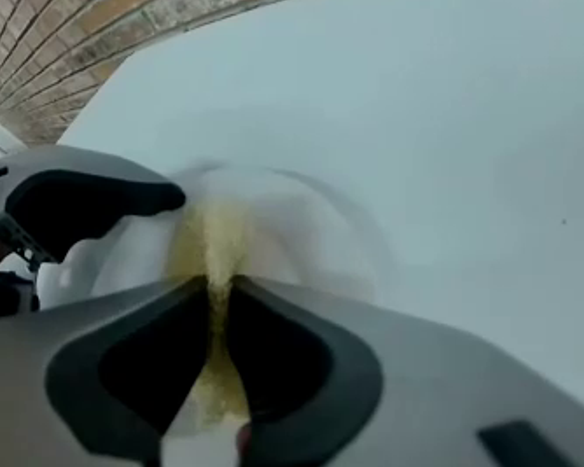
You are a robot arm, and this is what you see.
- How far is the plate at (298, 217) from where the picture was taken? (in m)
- I'd estimate 0.136 m.
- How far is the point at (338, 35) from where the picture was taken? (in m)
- I'd estimate 0.186 m.
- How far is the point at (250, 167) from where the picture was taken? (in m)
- I'd estimate 0.156 m.
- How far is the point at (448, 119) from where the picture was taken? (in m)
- I'd estimate 0.130 m.
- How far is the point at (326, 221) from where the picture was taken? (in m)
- I'd estimate 0.131 m.
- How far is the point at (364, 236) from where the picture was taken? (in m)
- I'd estimate 0.124 m.
